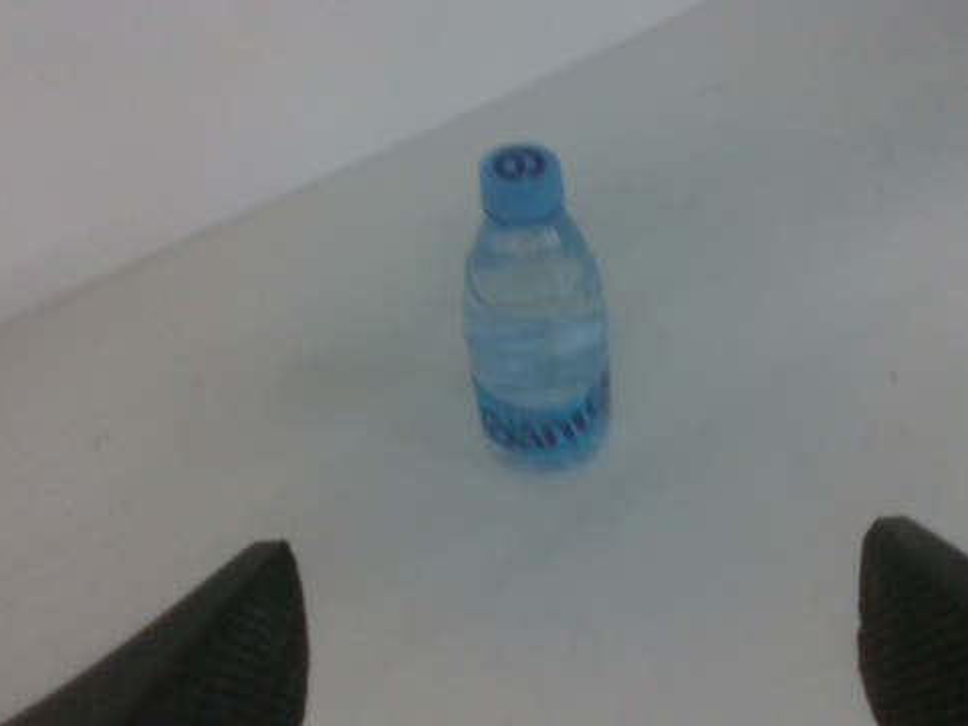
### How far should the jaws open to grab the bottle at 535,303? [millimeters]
I'd estimate 57 millimeters.

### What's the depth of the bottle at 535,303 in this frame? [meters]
Estimated at 0.34 meters.

